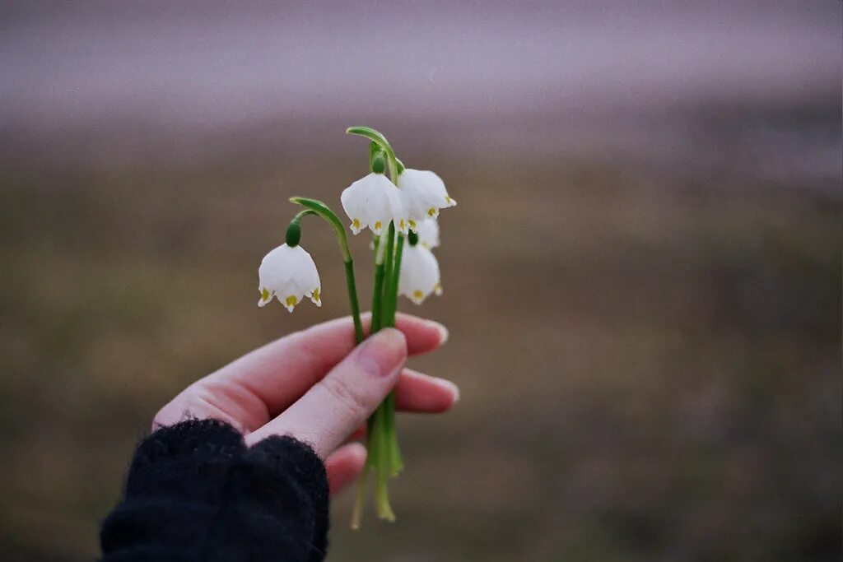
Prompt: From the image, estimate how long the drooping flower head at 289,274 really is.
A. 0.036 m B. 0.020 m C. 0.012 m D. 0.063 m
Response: A

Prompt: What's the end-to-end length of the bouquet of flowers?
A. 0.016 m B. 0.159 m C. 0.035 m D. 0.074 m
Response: B

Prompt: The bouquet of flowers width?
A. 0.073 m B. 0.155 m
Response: A

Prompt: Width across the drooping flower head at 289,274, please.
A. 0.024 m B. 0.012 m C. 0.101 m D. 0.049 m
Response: A

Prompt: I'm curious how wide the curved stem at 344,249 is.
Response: 0.004 m

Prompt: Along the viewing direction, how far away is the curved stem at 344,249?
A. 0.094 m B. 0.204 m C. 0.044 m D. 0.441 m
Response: D

